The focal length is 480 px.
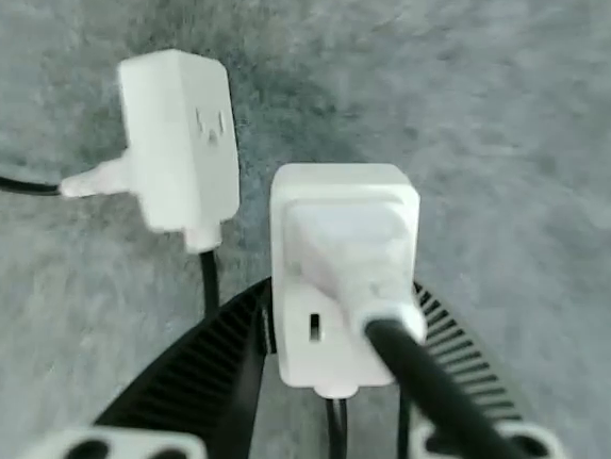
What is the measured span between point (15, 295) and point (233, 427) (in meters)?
0.140

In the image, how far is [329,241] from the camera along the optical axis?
10.4 centimetres

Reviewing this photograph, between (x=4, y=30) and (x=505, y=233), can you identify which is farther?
(x=4, y=30)

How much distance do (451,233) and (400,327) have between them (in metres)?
0.062

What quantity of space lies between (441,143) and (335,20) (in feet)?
0.158

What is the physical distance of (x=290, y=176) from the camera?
0.111 metres

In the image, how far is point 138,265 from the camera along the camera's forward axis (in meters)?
0.170

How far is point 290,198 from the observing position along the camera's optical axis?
0.346 ft

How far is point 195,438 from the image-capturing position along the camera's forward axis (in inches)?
3.01

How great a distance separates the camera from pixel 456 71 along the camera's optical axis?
133 millimetres

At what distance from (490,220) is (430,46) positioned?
2.03 inches

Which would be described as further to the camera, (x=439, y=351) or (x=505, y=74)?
(x=505, y=74)

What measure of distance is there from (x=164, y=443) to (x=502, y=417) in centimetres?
5.5

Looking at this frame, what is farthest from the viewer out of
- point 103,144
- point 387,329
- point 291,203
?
point 103,144

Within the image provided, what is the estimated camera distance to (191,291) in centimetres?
16.5

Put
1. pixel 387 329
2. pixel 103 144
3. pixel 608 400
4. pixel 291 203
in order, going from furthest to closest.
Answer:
pixel 103 144 → pixel 608 400 → pixel 291 203 → pixel 387 329

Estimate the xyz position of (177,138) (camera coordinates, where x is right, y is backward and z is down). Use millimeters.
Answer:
(-34, -127, -24)

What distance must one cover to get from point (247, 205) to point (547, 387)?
0.332 feet

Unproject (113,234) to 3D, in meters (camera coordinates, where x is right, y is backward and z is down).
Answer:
(-0.068, -0.173, 0.002)

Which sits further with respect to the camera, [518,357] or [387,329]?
[518,357]

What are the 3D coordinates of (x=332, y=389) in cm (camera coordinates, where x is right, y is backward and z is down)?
(0.7, -12.0, 4.0)

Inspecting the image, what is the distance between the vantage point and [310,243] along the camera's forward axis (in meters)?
0.106

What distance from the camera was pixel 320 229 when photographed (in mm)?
104
